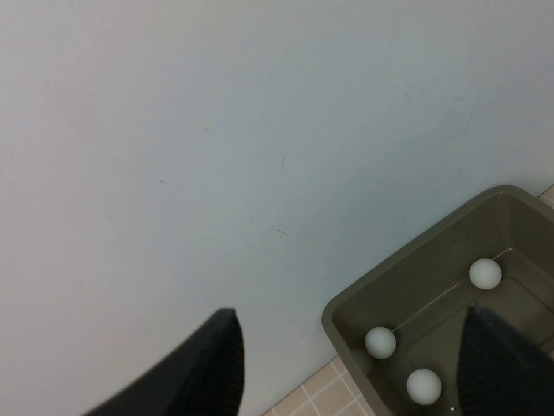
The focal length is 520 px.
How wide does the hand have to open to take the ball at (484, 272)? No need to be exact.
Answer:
4 centimeters
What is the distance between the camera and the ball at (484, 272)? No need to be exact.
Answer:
66 centimeters
